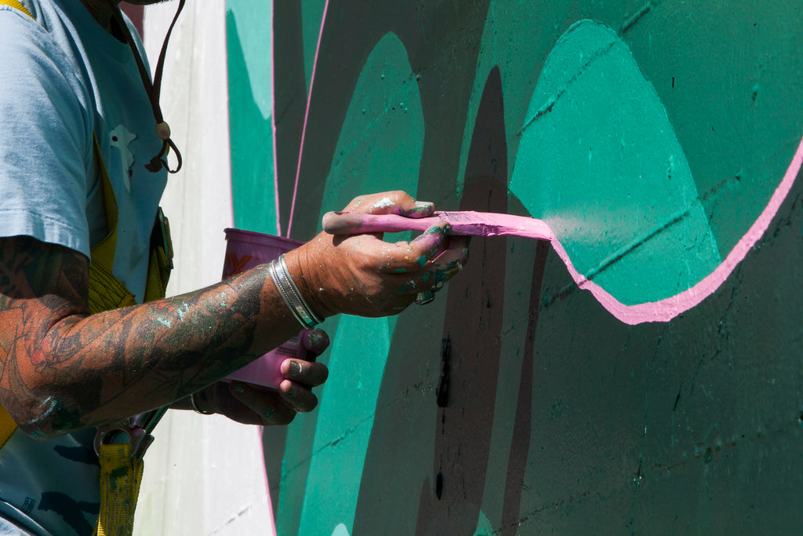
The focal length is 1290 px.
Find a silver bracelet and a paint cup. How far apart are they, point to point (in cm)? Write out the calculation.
Silver bracelet: at (292, 293), depth ≈ 115.4 cm
Paint cup: at (239, 263), depth ≈ 132.1 cm
Difference across the image ≈ 7.3 cm
Depth difference = 132.1 - 115.4 = 16.7 cm
Total distance = √(difference across the image² + depth difference²) = √(7.3² + 16.7²) = 18.2 cm
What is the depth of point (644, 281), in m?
1.13
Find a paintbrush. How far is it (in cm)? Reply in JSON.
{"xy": [450, 216], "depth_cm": 117.2}
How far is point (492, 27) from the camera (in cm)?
144.7
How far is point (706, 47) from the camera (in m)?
1.06
